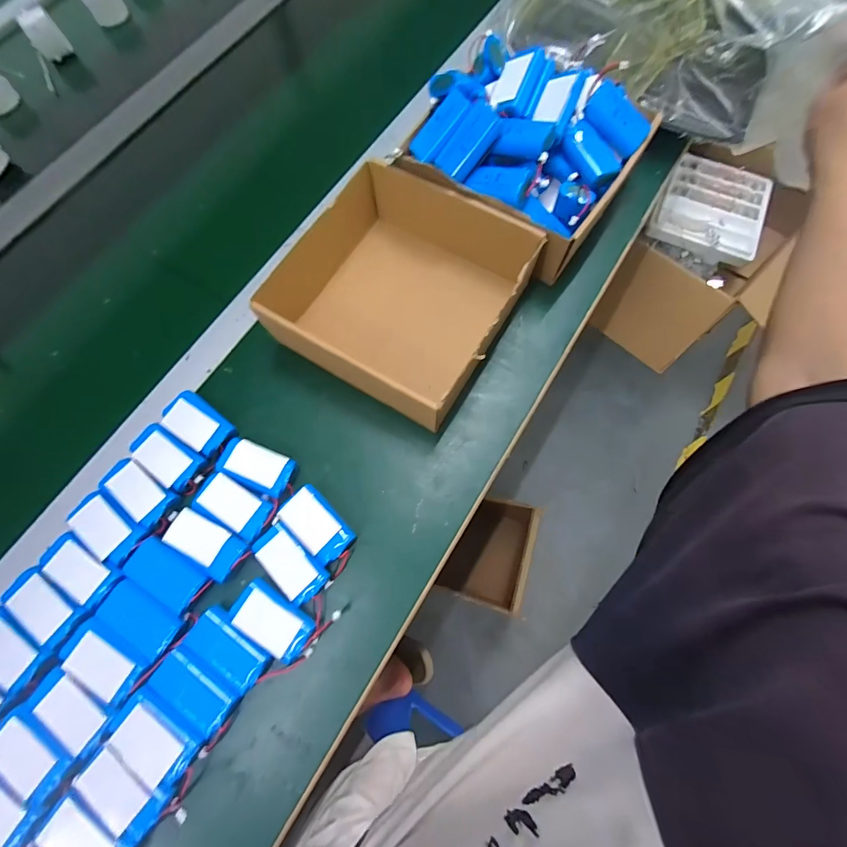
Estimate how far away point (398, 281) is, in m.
0.357
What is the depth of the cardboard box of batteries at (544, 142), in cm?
43.0
